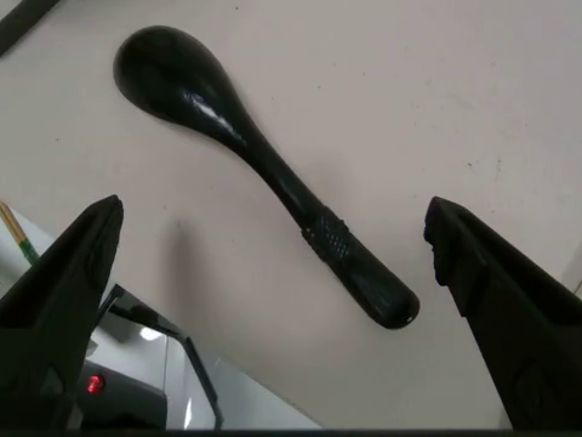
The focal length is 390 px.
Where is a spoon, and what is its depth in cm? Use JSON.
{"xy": [263, 176], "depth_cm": 15.3}
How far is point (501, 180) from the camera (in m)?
0.18
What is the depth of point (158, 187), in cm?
17.0
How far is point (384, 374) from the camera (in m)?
0.16
